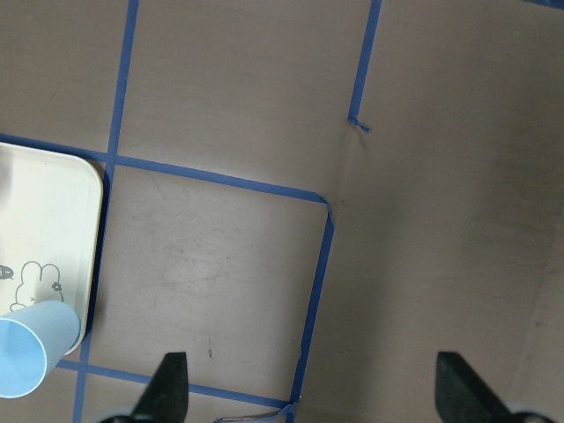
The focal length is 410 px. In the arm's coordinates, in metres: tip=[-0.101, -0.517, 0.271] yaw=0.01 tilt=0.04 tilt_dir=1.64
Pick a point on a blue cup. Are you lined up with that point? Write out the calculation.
Blue cup: pixel (38, 334)
Where the gripper would land: (298, 247)
Offset right in the picture ≈ -0.240 m
Offset up in the picture ≈ -0.063 m
Picture right, in the arm's axes = (cos(yaw), sin(yaw)) = (cos(0.01), sin(0.01)) = (1.000, 0.010)
Picture up, in the arm's axes = (-sin(yaw), cos(yaw)) = (-0.010, 1.000)
Move = offset right × picture right + offset up × picture up = -0.240 × (1.000, 0.010) + (-0.063) × (-0.010, 1.000) = (-0.239, -0.065) m
Target = tip + move = (-0.101, -0.517) + (-0.239, -0.065) = (-0.340, -0.582) m
Distance to move = √((-0.239)² + (-0.065)²) = 0.248 m
Lined up (within 0.02 m)? 0.248 ≥ 0.02, so no
